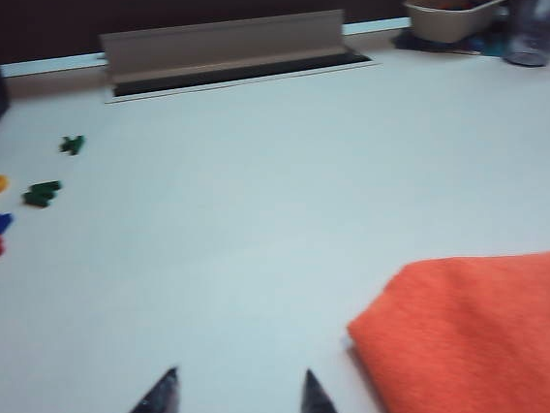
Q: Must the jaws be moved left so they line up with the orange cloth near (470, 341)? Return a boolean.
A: false
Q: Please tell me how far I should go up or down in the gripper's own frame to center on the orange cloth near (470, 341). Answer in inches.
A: 3.5in down.
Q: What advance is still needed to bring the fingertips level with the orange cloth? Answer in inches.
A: 4.0in forward.
